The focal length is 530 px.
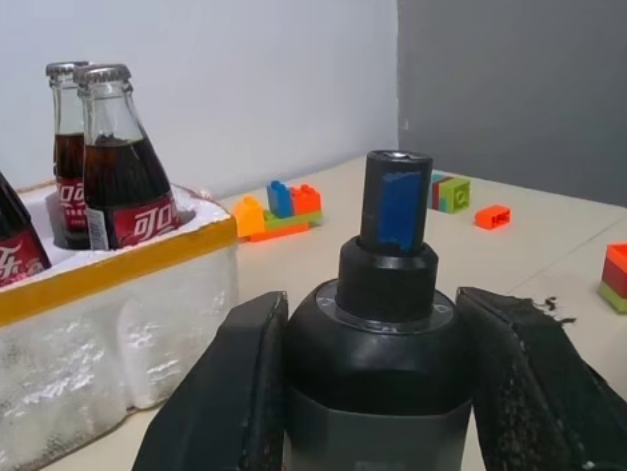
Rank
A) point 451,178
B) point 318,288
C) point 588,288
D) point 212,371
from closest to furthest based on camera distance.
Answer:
point 212,371, point 318,288, point 588,288, point 451,178

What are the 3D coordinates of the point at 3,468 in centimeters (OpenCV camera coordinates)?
(-15.1, 11.4, 25.2)

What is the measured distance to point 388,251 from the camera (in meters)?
0.082

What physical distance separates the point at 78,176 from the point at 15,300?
128mm

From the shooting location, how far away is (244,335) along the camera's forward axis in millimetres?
79

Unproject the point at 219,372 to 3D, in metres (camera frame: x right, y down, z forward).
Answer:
(-0.013, 0.018, 0.070)

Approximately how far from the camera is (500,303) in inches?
3.31

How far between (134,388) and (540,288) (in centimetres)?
30.2

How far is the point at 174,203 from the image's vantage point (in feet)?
0.993

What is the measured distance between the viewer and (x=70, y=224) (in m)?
0.345

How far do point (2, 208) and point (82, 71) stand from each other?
3.09 inches

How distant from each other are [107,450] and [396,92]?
72.5cm

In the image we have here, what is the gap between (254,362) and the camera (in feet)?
0.237

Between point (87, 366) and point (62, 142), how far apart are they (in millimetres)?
153

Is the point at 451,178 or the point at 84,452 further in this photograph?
the point at 451,178

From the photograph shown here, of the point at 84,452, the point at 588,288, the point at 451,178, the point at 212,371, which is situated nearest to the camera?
the point at 212,371

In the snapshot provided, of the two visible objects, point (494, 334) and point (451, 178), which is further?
point (451, 178)

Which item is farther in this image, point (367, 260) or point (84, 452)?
point (84, 452)

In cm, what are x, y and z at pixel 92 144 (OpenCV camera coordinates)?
(-11.3, -4.6, 27.5)

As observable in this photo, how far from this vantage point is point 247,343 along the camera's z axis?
3.02 inches

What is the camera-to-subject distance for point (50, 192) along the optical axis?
0.362 m

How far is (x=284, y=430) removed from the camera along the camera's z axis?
0.088m

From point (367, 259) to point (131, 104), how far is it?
23.8 cm
